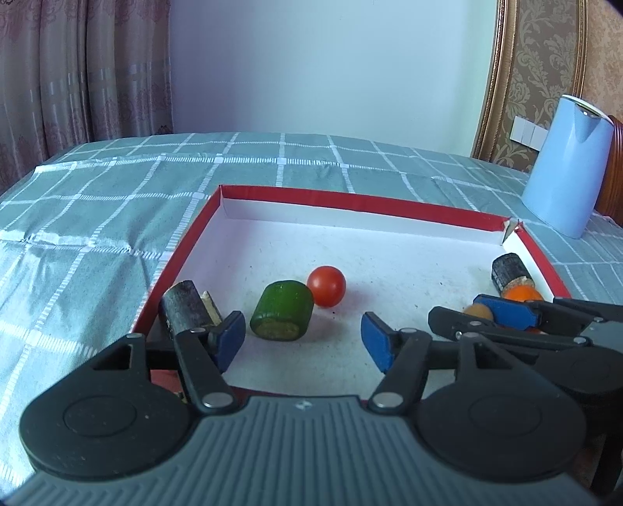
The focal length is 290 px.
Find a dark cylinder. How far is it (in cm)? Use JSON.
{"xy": [185, 309], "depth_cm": 13.8}
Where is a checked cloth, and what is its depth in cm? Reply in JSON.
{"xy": [117, 202], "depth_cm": 28.5}
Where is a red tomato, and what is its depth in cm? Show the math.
Pixel: (326, 286)
Opposite edges: (319, 266), (336, 305)
Apparent size = √((336 − 319)² + (305 − 266)²) = 43 px
Physical size ≈ 2.8 cm
Depth = focal length × physical size / apparent size = 290 × 2.8 / 43 = 18.9 cm
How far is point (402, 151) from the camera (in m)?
0.523
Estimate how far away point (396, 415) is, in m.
0.056
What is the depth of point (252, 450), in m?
0.046
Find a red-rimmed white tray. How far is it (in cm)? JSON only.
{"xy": [296, 196], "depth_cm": 26.4}
